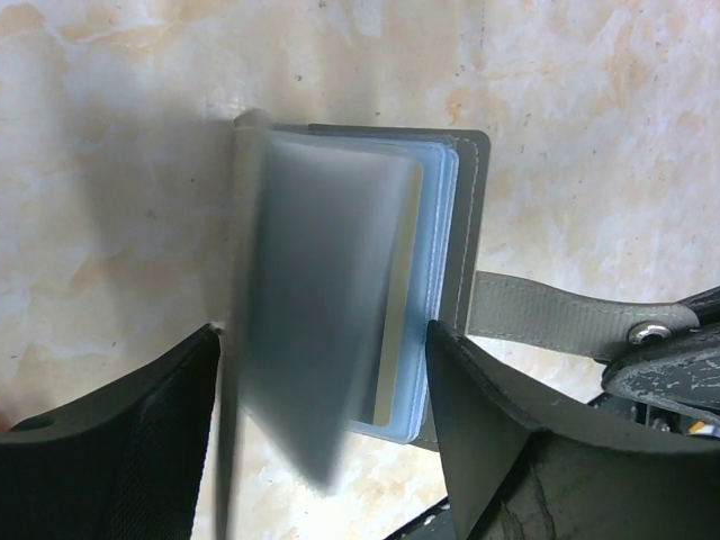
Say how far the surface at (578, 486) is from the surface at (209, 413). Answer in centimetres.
9.5 cm

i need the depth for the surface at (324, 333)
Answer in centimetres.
14.6 cm

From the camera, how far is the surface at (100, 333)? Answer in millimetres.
149 mm

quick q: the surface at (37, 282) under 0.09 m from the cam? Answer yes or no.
no

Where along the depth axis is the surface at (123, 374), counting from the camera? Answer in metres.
0.156 m

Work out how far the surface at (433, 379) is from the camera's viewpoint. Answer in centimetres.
13.9 cm

